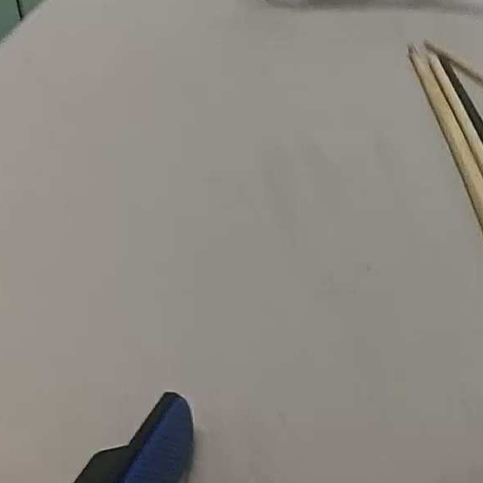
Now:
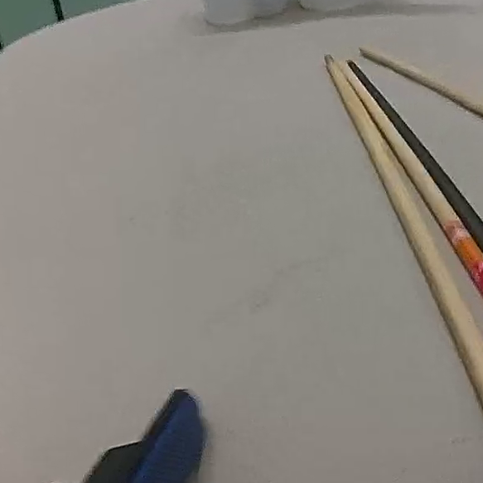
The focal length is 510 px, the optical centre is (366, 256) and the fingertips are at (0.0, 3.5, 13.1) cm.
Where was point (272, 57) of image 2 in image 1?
[337, 41]
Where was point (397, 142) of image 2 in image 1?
[475, 142]
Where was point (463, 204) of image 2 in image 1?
out of view
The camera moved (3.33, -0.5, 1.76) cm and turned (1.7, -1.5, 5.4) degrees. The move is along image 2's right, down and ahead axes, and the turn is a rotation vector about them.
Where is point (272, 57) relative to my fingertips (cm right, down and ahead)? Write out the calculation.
Same point in image 1: (337, 41)
Lens distortion: significant, but it mostly cancels in the depth
With the camera's turn undone = (337, 41) rotated by (-1.7, 1.5, -5.4) degrees = (332, 62)
Parallax in x = 332 - 272 = 60 px
Pixels from centre = 332 - 366 = -34 px
Depth = (focal length × move right - pixels from centre × move ahead) / parallax = (510 × 3.33 - (-34) × 1.76) / 60 = (1698.3 - (-59.84)) / 60 = 1758.14 / 60 = 29.3 cm
Right of the camera ≈ -5.7 cm
Down from the camera ≈ -12.3 cm
Offset = (right, down, depth) - fingertips = (-5.7, -12.3, 29.3) - (0.0, 3.5, 13.1) = (-5.7, -15.8, 16.2) cm
Between the fingers? no
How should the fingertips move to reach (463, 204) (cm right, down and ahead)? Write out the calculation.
Same point in image 1: out of view, so can't triangulate
Depth ≈ 17.6 cm
Right of the camera = (x - centre x) × depth / focal length = (463 - 366) × 17.6 / 510 = 3.3 cm
Down from the camera = (y - centre y) × depth / focal length = (204 - 256) × 17.6 / 510 = -1.8 cm
Offset = (right, down, depth) - fingertips = (3.3, -1.8, 17.6) - (0.0, 3.5, 13.1) = (3.3, -5.3, 4.5) cm
Between the fingers? no
